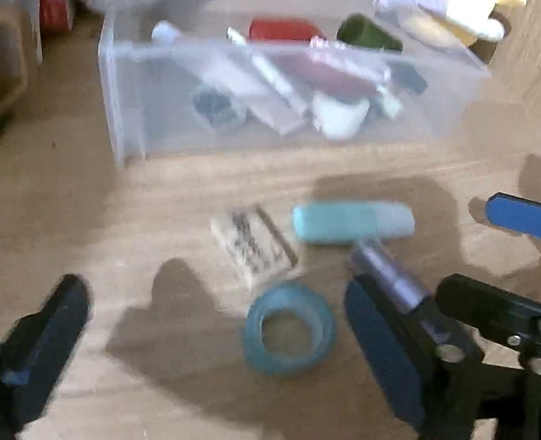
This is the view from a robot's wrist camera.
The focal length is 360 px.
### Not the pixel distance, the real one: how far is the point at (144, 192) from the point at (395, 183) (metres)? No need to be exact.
roughly 0.16 metres

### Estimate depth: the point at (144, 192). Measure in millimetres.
189 millimetres, roughly.

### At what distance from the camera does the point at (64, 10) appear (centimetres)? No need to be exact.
About 24 centimetres.

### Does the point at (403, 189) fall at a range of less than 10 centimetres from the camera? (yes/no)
no

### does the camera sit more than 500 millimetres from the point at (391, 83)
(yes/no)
no

